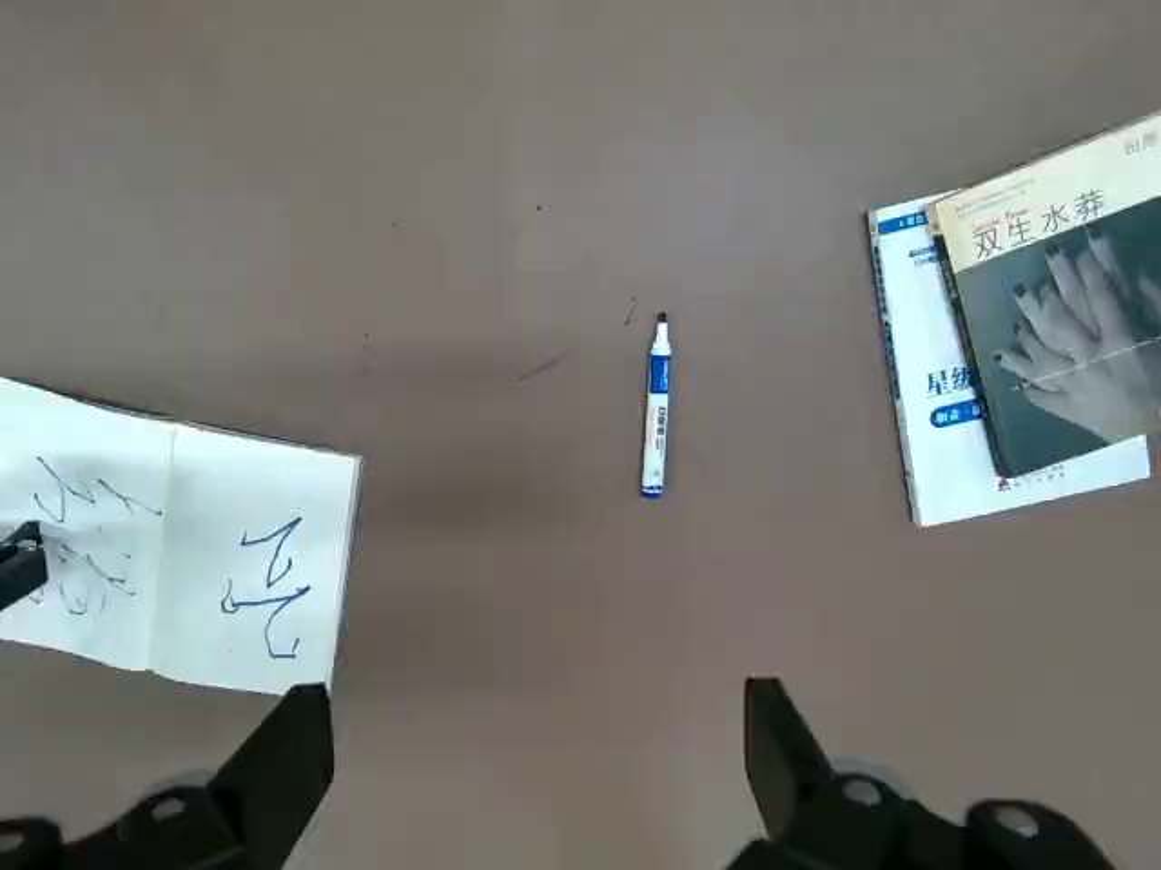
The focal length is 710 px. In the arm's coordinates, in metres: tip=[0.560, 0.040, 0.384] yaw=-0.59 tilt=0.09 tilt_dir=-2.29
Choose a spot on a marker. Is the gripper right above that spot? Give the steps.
Marker: at (657, 408)
Spot straight below the gripper: (578, 407)
Offset right in the picture ≈ 0.058 m
Offset up in the picture ≈ 0.002 m
Picture right, in the arm's axes = (cos(yaw), sin(yaw)) = (cos(-0.59), sin(-0.59)) = (0.831, -0.556)
Picture up, in the arm's axes = (-sin(yaw), cos(yaw)) = (0.556, 0.831)
Move = offset right × picture right + offset up × picture up = 0.058 × (0.831, -0.556) + 0.002 × (0.556, 0.831) = (0.049, -0.031) m
Target = tip + move = (0.560, 0.040) + (0.049, -0.031) = (0.609, 0.009) m
Length of the move = √(0.049² + (-0.031)²) = 0.058 m
Lined up (within 0.02 m)? 0.058 ≥ 0.02, so no
